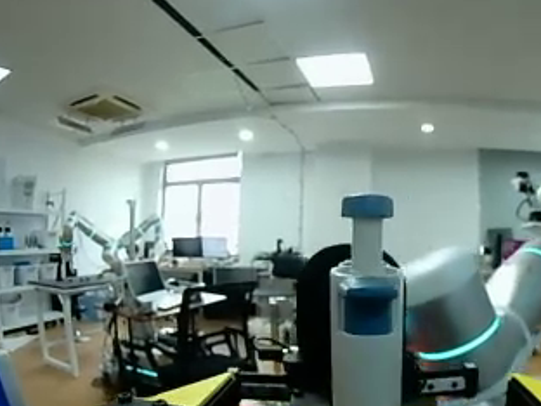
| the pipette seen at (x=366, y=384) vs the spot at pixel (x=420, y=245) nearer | the pipette seen at (x=366, y=384) |
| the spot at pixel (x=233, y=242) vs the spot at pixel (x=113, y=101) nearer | the spot at pixel (x=113, y=101) |
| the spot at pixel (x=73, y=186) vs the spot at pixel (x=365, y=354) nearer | the spot at pixel (x=365, y=354) |
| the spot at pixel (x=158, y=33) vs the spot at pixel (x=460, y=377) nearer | the spot at pixel (x=460, y=377) |
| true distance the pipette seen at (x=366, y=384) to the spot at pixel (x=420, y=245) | 5.20 meters |
